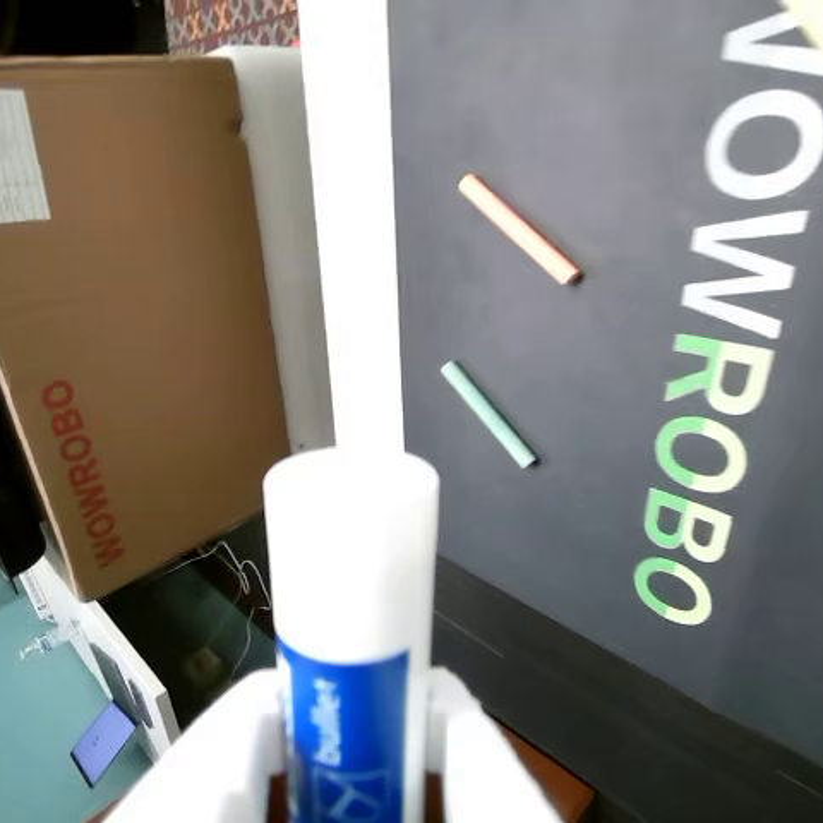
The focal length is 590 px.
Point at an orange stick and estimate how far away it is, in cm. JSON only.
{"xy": [516, 230], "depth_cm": 30.2}
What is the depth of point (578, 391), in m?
0.317
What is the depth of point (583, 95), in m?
0.264
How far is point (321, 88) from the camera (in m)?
0.375
